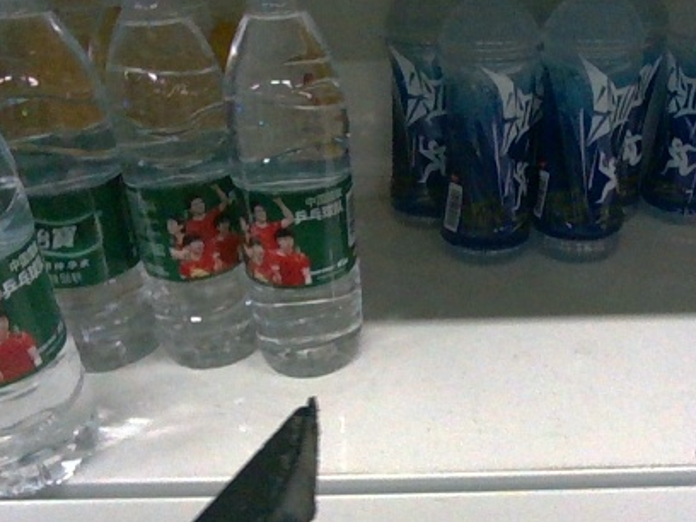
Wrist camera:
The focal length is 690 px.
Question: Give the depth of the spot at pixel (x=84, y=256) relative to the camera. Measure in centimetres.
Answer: 37.9 centimeters.

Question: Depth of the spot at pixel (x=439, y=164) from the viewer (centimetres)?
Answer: 52.9 centimeters.

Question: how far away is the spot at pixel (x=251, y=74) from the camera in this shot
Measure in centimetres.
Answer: 33.0 centimeters.

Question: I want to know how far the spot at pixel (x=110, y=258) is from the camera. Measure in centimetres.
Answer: 38.8 centimeters.

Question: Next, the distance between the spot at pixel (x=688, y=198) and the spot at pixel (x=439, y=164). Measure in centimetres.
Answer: 20.4 centimeters.

